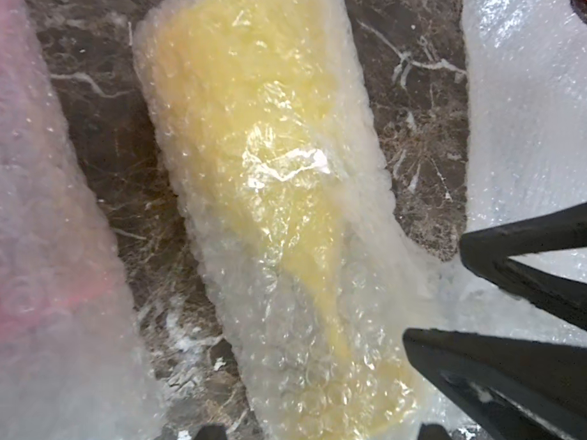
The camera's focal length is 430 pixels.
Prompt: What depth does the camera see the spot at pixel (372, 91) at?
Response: 295 mm

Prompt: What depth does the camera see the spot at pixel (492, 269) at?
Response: 159 mm

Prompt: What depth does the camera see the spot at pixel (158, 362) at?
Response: 203 mm

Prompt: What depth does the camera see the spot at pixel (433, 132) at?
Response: 318 mm

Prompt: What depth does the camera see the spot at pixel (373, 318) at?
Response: 175 mm

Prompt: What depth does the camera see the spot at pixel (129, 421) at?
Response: 138 mm

